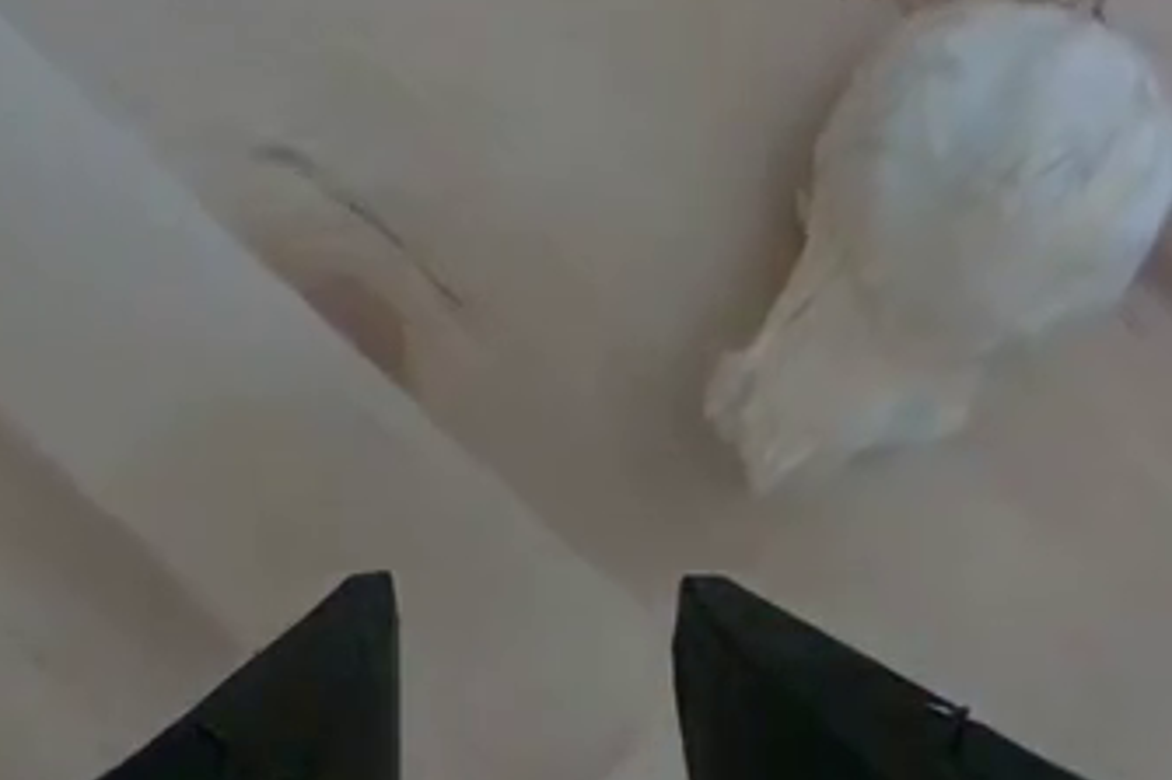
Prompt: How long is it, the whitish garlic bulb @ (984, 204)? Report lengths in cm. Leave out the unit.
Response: 6.1

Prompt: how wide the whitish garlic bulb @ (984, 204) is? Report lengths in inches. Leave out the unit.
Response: 1.3

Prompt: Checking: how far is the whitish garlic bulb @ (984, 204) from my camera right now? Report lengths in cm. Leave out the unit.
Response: 13.1

